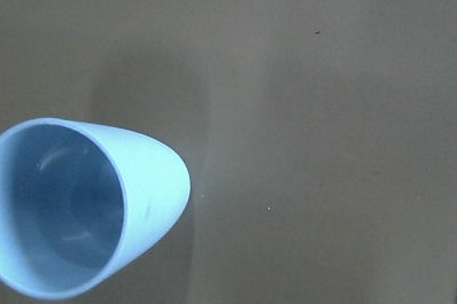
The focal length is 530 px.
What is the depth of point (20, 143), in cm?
24.9
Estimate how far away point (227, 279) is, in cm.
32.5
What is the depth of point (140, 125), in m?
0.34
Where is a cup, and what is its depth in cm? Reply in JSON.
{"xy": [74, 199], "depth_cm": 30.5}
